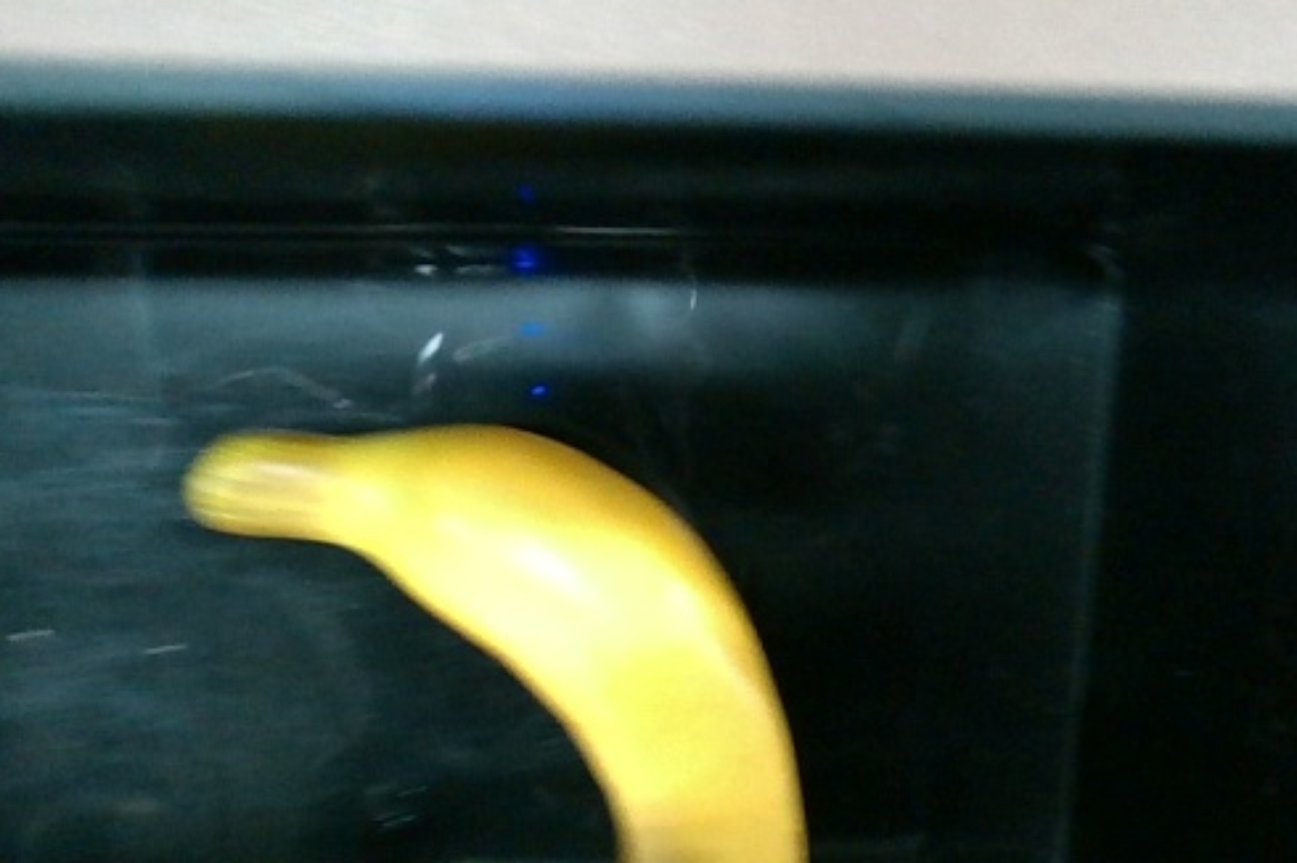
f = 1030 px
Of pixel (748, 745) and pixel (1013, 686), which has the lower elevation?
pixel (1013, 686)
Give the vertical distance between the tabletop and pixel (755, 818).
0.047 m
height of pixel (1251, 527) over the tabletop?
0.047 m
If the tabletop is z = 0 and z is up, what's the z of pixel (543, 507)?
0.032 m
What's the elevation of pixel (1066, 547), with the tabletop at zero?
0.000 m
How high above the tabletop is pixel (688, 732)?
0.046 m
